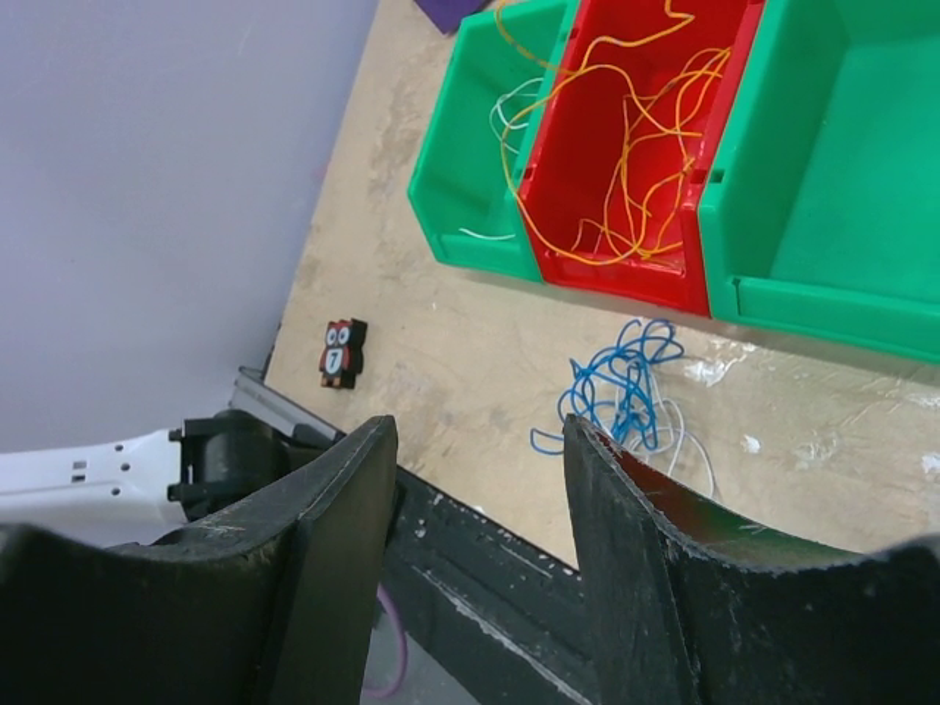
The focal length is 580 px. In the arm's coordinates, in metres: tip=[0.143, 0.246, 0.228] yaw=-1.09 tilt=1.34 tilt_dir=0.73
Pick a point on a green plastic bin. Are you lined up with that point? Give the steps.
Green plastic bin: at (820, 204)
Going straight down, the gripper lands at: (780, 500)
Error right in the image ≈ 0.049 m
Error up in the image ≈ 0.147 m
Image right, in the arm's axes = (cos(yaw), sin(yaw)) = (cos(-1.09), sin(-1.09)) = (0.462, -0.887)
Image up, in the arm's axes = (-sin(yaw), cos(yaw)) = (0.887, 0.462)
Move = error right × image right + error up × image up = 0.049 × (0.462, -0.887) + 0.147 × (0.887, 0.462) = (0.153, 0.024) m
Target = tip + move = (0.143, 0.246) + (0.153, 0.024) = (0.296, 0.270) m
Length of the move = √(0.153² + 0.024²) = 0.155 m
Lined up (within 0.02 m)? 0.155 ≥ 0.02, so no
